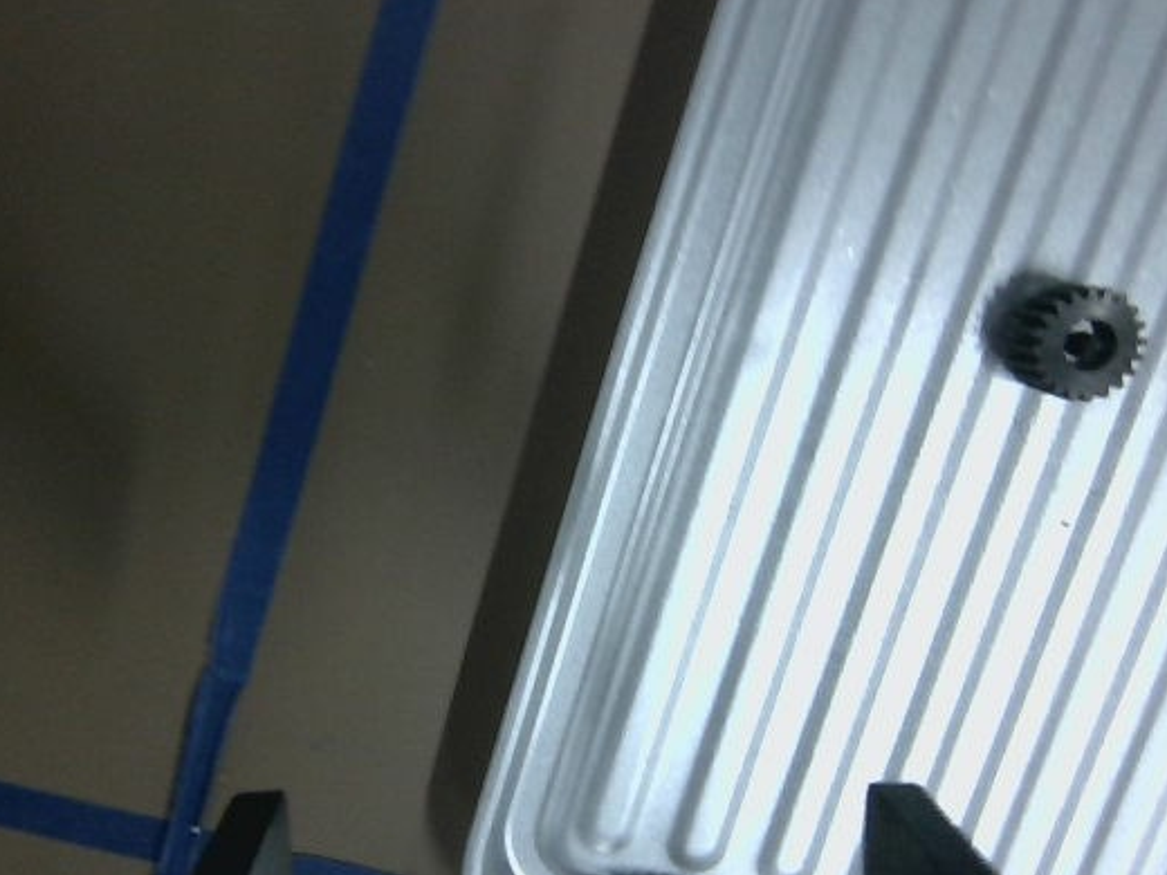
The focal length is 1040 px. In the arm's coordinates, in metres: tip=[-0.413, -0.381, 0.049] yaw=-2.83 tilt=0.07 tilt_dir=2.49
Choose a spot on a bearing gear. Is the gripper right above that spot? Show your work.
Bearing gear: pixel (1069, 337)
Spot straight below the gripper: (545, 700)
Offset right in the image ≈ 0.100 m
Offset up in the image ≈ 0.071 m
Image right, in the arm's axes = (cos(yaw), sin(yaw)) = (cos(-2.83), sin(-2.83)) = (-0.952, -0.307)
Image up, in the arm's axes = (-sin(yaw), cos(yaw)) = (0.307, -0.952)
Move = offset right × image right + offset up × image up = 0.100 × (-0.952, -0.307) + 0.071 × (0.307, -0.952) = (-0.073, -0.098) m
Goal = tip + move = (-0.413, -0.381) + (-0.073, -0.098) = (-0.486, -0.479) m
Length of the move = √((-0.073)² + (-0.098)²) = 0.122 m
Lined up (within 0.02 m)? 0.122 ≥ 0.02, so no
